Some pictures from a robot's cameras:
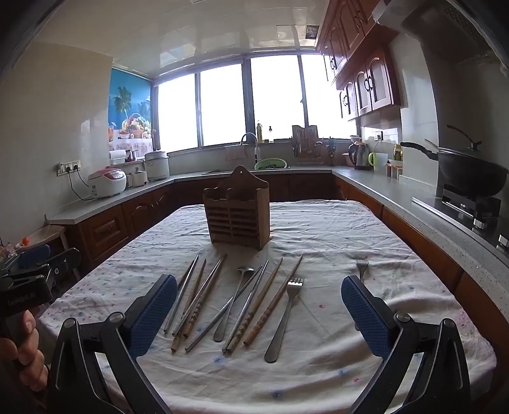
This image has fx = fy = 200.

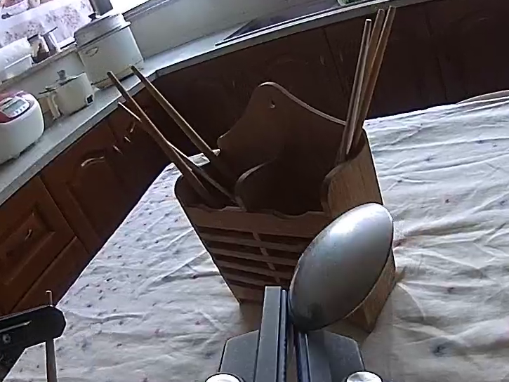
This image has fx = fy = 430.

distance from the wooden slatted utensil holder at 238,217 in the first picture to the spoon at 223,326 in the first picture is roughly 25 centimeters
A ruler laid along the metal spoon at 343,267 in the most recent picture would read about 4 centimeters.
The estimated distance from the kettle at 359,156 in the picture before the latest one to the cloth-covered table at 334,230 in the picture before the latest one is 128 centimeters.
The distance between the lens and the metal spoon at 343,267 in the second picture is 10 centimeters.
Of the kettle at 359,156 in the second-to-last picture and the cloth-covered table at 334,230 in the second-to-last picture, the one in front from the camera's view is the cloth-covered table.
